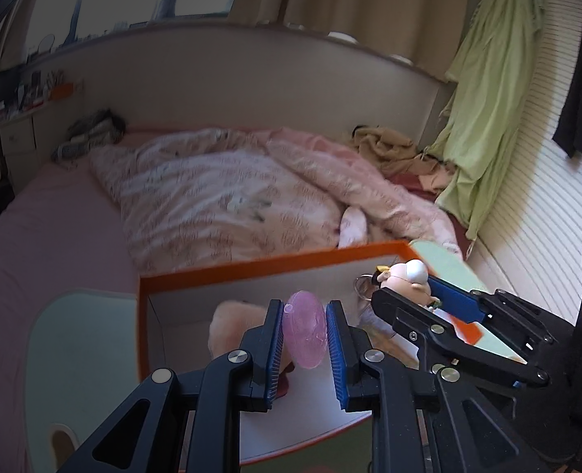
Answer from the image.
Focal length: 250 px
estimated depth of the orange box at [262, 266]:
190 mm
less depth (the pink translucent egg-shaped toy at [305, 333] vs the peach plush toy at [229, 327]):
the pink translucent egg-shaped toy
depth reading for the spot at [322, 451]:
132 mm
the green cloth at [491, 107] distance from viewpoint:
488 mm
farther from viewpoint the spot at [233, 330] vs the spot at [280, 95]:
the spot at [280, 95]
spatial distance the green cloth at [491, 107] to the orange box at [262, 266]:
792 mm
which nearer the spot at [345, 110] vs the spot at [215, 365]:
the spot at [215, 365]
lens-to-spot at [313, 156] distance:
470 mm
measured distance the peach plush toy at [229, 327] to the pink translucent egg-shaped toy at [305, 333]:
58 mm
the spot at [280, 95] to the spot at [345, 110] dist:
323 mm
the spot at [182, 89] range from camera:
978 mm
